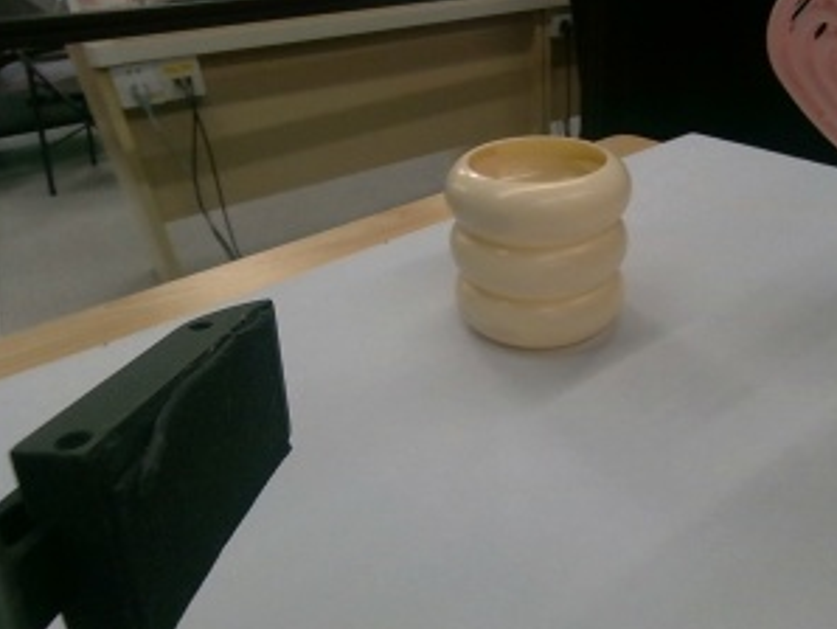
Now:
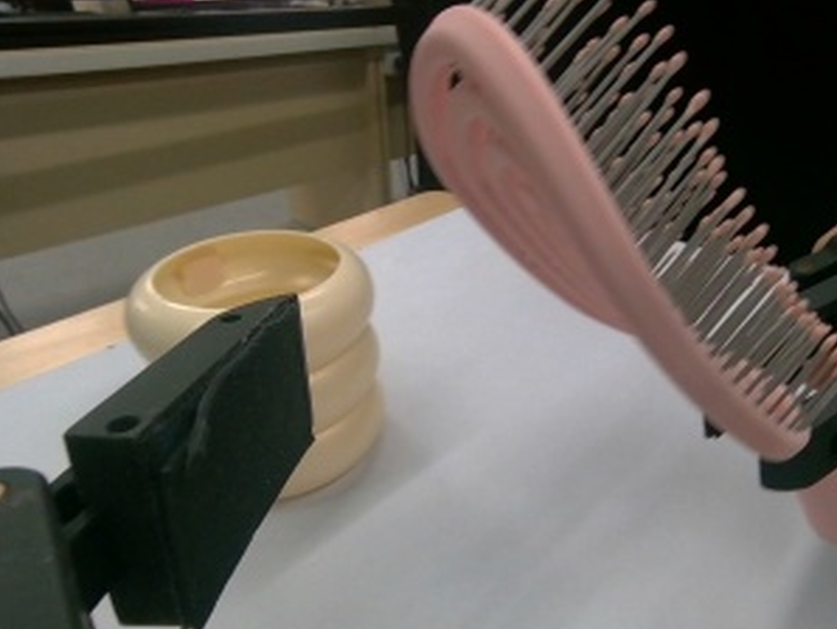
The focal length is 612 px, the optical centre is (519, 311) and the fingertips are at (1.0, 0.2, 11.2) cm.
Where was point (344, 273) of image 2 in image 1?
[609, 169]
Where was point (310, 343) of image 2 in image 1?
[569, 221]
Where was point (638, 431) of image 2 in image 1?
out of view
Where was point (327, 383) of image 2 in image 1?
[584, 257]
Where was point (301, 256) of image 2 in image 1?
[565, 160]
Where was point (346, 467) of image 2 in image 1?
[592, 333]
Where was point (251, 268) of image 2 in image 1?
[526, 168]
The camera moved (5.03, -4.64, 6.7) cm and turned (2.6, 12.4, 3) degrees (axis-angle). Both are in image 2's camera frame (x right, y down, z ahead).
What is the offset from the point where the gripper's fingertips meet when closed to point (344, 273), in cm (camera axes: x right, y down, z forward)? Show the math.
Match in image 1: (609, 169)
Lens distortion: small
With the camera's turn undone = (609, 169) rotated by (-2.6, -12.4, -3) degrees = (469, 198)
Disparity in x = 469 − 344 = 125 px
Pixels from centre = 469 − 519 = -50 px
Depth = (focal length × move right − pixels from centre × move ahead) / disparity = (612 × 5.03 − (-50) × 6.7) / 125 = (3078.36 − (-335)) / 125 = 3413.36 / 125 = 27.3 cm
Right of the camera = (x − centre x) × depth / focal length = (344 − 519) × 27.3 / 612 = -7.8 cm
Down from the camera = (y − centre y) × depth / focal length = (273 − 311) × 27.3 / 612 = -1.7 cm
From the fingertips = (right, down, depth) − fingertips = (-7.8, -1.7, 27.3) − (1.0, 0.2, 11.2) = (-8.8, -1.9, 16.1) cm
Between the fingers? no
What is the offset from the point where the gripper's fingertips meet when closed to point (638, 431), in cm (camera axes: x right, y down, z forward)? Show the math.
Match in image 1: out of view, so can't triangulate
Estimated depth ≈ 33.3 cm
Right of the camera = (x − centre x) × depth / focal length = (638 − 519) × 33.3 / 612 = 6.5 cm
Down from the camera = (y − centre y) × depth / focal length = (431 − 311) × 33.3 / 612 = 6.5 cm
From the fingertips = (right, down, depth) − fingertips = (6.5, 6.5, 33.3) − (1.0, 0.2, 11.2) = (5.5, 6.3, 22.1) cm
Between the fingers? no
